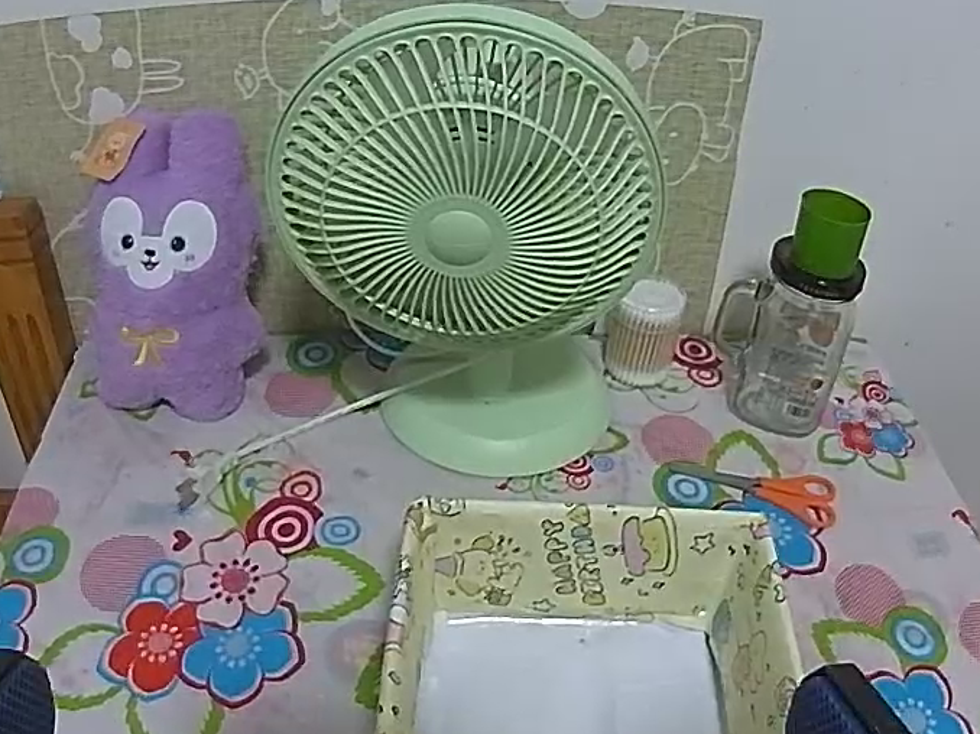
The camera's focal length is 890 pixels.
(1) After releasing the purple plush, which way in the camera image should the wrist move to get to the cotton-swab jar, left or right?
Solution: Right
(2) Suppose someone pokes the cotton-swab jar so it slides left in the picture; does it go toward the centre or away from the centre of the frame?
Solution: Toward the centre
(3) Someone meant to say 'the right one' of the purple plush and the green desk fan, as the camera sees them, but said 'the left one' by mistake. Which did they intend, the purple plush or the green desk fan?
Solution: The green desk fan
